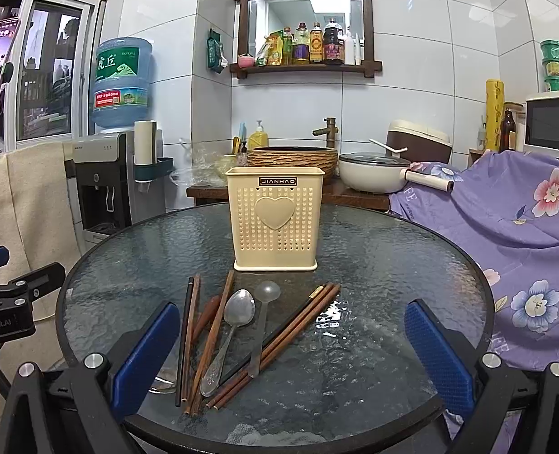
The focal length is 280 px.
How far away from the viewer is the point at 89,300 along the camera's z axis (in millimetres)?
336

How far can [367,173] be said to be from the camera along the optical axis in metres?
0.934

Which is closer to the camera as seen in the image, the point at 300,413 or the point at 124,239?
the point at 300,413

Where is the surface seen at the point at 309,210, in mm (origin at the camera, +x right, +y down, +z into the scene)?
(44, -24, 410)

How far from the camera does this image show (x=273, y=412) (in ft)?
0.651

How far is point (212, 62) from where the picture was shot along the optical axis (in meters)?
1.080

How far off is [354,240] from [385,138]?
935 millimetres

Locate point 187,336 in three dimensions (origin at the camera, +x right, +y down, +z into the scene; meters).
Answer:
(-0.101, 0.119, 0.274)

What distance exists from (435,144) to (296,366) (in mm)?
1110

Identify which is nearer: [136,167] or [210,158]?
[136,167]

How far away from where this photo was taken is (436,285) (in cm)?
38.1

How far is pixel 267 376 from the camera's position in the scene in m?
0.239

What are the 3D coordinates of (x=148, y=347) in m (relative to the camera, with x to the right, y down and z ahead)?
(-0.047, 0.043, 0.085)

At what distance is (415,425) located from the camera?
6.58 inches

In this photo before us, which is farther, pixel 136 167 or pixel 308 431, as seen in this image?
pixel 136 167

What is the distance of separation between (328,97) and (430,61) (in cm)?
59.1

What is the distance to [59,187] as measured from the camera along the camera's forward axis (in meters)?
0.916

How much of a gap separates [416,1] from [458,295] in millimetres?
1512

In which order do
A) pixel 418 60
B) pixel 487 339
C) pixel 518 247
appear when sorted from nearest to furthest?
pixel 487 339 < pixel 518 247 < pixel 418 60

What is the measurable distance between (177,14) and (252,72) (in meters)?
0.511

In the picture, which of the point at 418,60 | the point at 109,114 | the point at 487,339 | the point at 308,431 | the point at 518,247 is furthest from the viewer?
the point at 418,60

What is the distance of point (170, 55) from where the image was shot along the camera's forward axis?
39.34 inches

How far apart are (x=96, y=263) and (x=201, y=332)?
311 millimetres
